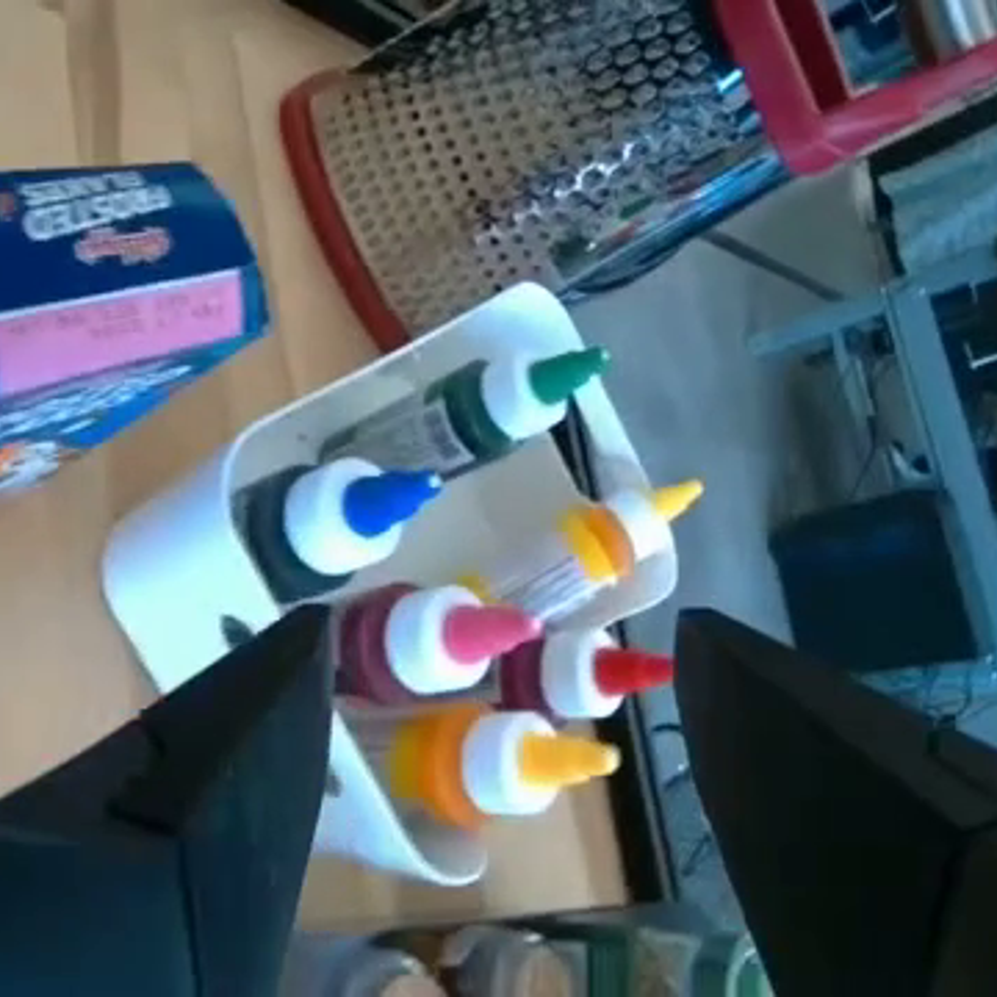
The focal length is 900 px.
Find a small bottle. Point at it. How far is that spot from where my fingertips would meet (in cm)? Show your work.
Where the fingertips would meet: at (516, 647), depth ≈ 10.9 cm
Small bottle: at (455, 427), depth ≈ 30.2 cm
Ahead = object depth − fingertip depth = 30.2 − 10.9 = 19.3 cm
Right of the fingertips ≈ -0.2 cm
Down from the fingertips ≈ -4.1 cm
Distance = √(ahead² + right² + down²) = √(19.3² + (-0.2)² + (-4.1)²) = 19.7 cm
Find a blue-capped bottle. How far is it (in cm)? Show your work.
Position in the image: (328, 513)
Edges: (253, 558), (426, 471)
Apparent size = √((426 − 253)² + (558 − 471)²) = 194 px
Actual size ≈ 5.0 cm
Depth = focal length × actual size ÷ apparent size = 900 × 5.0 ÷ 194 = 23.2 cm
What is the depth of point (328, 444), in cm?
34.4
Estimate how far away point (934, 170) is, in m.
4.415
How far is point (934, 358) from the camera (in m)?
2.736
